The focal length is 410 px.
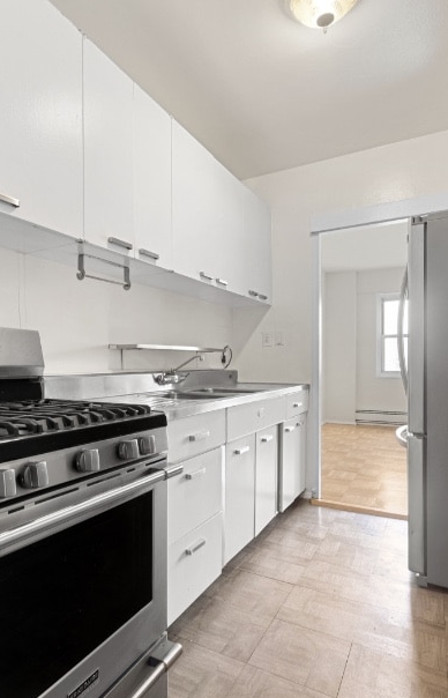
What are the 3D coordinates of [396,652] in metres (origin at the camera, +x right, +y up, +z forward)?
(0.60, -1.06, 1.43)

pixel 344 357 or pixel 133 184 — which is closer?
pixel 133 184

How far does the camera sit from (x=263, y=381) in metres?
3.10

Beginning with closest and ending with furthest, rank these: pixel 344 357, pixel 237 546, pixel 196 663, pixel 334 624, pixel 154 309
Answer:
pixel 196 663, pixel 334 624, pixel 237 546, pixel 154 309, pixel 344 357

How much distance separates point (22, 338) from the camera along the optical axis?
1429 mm

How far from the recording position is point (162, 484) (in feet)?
3.82

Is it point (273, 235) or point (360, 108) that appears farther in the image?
point (273, 235)

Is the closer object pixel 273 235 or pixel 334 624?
pixel 334 624

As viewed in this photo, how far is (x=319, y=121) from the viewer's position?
2.50 m

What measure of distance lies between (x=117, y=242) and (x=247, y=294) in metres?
1.28

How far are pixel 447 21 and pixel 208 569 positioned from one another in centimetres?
247

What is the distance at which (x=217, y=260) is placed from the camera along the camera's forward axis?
2331 mm

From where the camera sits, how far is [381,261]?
5.89 metres

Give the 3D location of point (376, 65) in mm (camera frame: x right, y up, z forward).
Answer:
(728, 1357, 2047)

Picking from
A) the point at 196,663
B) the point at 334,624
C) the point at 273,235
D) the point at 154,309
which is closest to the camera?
the point at 196,663

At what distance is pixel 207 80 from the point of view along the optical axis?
208 centimetres

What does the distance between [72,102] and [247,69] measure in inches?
40.6

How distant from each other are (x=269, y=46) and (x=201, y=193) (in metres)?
0.69

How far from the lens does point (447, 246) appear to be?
1.88 m

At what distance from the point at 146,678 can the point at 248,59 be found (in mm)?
2417

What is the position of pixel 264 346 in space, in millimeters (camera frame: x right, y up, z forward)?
(304, 19, 3131)

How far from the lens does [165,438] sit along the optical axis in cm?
121

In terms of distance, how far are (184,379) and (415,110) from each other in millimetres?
2013
